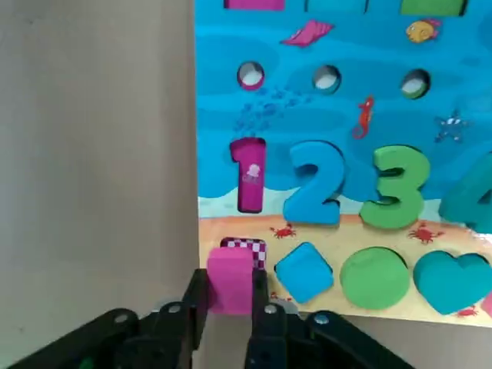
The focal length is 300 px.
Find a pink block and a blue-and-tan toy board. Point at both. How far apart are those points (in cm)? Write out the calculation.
Pink block: at (229, 265), depth ≈ 14.4 cm
Blue-and-tan toy board: at (344, 111), depth ≈ 12.7 cm
Offset across the image ≈ 8.6 cm
Depth offset = 14.4 − 12.7 = 1.7 cm
Total distance = √(offset across the image² + depth offset²) = √(8.6² + 1.7²) = 8.8 cm
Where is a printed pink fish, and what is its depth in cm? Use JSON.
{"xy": [315, 30], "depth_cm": 11.7}
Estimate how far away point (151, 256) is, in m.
0.168
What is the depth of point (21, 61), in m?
0.137
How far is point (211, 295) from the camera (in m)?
0.145
